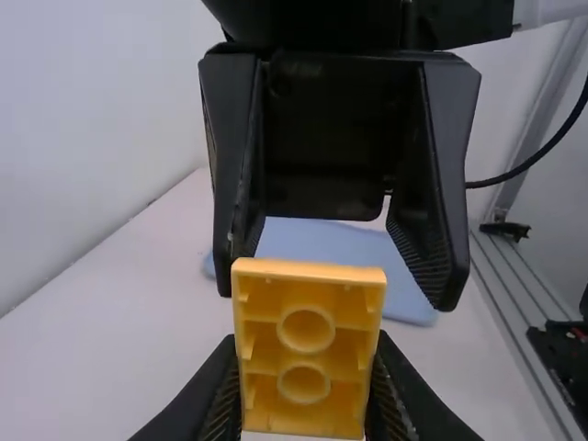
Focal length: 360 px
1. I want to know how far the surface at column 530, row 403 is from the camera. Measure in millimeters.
around 453 mm
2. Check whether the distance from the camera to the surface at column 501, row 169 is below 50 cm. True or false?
false
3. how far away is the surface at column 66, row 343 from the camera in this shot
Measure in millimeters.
around 416 mm
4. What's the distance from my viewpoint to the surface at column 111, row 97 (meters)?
around 0.58 m
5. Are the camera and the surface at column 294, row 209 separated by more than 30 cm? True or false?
false
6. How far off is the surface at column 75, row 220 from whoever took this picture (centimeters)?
around 56 cm
